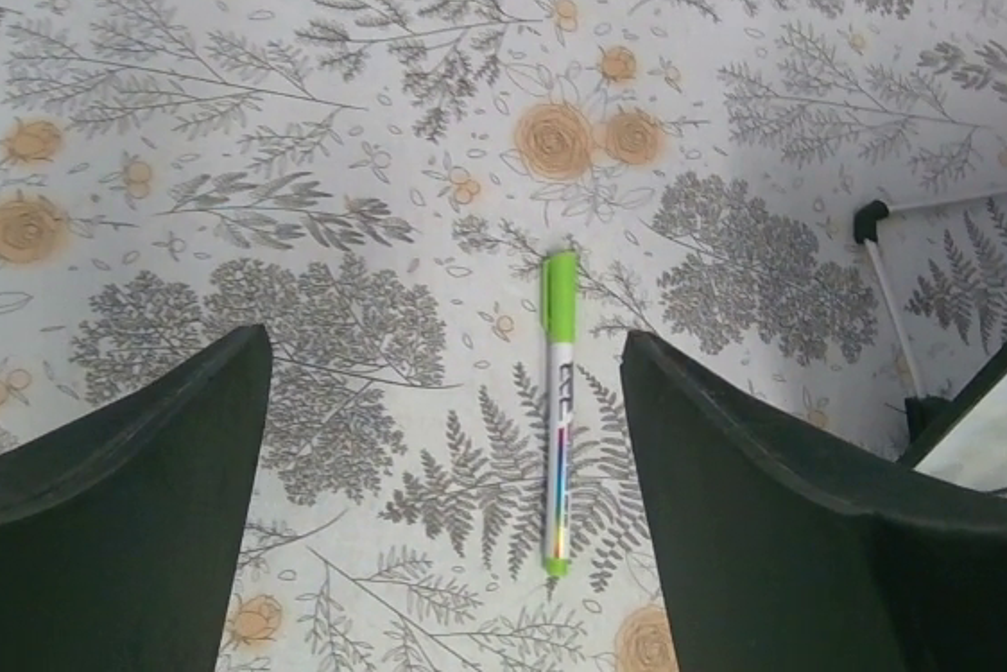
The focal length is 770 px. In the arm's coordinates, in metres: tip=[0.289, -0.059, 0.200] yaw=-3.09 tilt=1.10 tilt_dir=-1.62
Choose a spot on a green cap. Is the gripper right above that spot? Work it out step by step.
Green cap: at (559, 267)
Spot straight below the gripper: (369, 388)
Gap right in the image ≈ 0.085 m
Gap up in the image ≈ 0.055 m
Image right, in the arm's axes = (cos(yaw), sin(yaw)) = (cos(-3.09), sin(-3.09)) = (-0.999, -0.052)
Image up, in the arm's axes = (-sin(yaw), cos(yaw)) = (0.052, -0.999)
Move = gap right × image right + gap up × image up = 0.085 × (-0.999, -0.052) + 0.055 × (0.052, -0.999) = (-0.082, -0.059) m
Goal = tip + move = (0.289, -0.059) + (-0.082, -0.059) = (0.207, -0.118) m
Length of the move = √((-0.082)² + (-0.059)²) = 0.101 m
Lined up (within 0.02 m)? 0.101 ≥ 0.02, so no
